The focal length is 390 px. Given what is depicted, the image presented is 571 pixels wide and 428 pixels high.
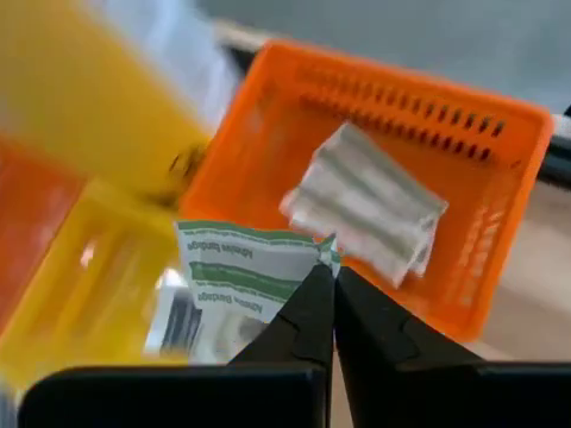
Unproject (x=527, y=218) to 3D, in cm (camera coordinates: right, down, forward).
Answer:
(13.5, 0.2, 20.9)

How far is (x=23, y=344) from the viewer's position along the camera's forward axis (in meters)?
0.22

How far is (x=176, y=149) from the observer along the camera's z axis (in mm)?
194

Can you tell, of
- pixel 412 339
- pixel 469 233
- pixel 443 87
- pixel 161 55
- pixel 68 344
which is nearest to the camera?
pixel 412 339

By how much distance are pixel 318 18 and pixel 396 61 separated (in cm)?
30.4

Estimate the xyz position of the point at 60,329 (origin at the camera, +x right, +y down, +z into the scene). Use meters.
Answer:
(-0.136, 0.070, 0.237)

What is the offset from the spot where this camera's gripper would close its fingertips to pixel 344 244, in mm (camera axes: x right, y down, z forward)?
(19, -2, 110)

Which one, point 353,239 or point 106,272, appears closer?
point 353,239

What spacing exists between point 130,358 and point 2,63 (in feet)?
0.61

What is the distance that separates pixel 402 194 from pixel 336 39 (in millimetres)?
1116

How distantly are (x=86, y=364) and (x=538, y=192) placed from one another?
11.28 inches

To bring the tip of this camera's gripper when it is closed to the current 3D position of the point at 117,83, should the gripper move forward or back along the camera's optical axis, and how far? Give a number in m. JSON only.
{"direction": "forward", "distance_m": 0.039}

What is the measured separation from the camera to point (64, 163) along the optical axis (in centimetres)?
18.2

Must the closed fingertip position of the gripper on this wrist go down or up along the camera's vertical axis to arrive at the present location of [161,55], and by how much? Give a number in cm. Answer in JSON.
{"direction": "up", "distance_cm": 8.2}

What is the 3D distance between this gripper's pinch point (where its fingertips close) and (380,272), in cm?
10.9

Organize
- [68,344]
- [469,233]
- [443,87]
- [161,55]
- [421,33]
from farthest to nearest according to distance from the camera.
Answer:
[421,33] → [68,344] → [469,233] → [443,87] → [161,55]

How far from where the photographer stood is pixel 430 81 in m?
0.19

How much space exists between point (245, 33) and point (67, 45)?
0.618 ft

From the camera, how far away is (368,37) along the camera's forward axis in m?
1.18

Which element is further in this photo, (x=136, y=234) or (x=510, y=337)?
(x=136, y=234)

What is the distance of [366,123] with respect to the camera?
0.24 metres

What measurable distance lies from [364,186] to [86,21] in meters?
0.16

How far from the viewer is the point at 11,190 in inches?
12.19

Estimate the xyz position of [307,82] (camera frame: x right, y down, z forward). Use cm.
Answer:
(1.3, -7.8, 22.8)

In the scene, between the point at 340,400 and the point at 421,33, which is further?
the point at 421,33

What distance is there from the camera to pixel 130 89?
153mm

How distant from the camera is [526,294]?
20.0 cm
